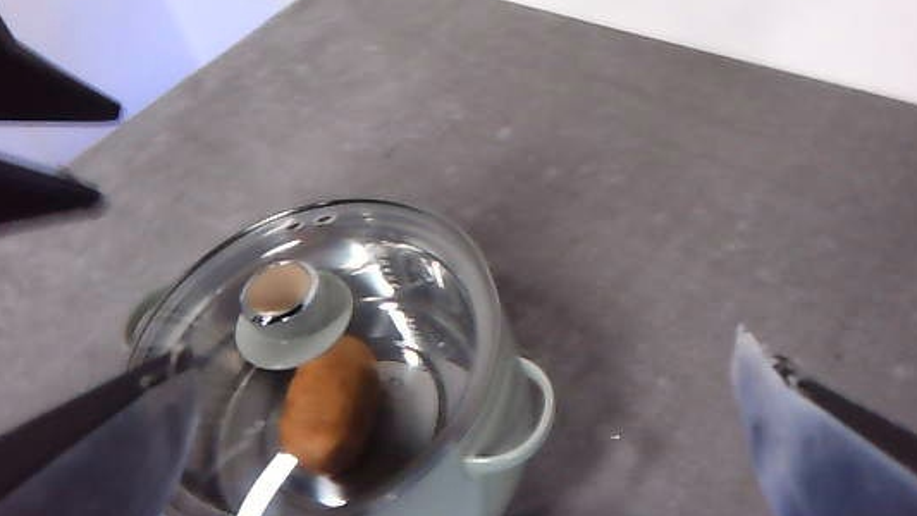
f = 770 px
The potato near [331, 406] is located 368 millimeters from the end effector's fingertips.
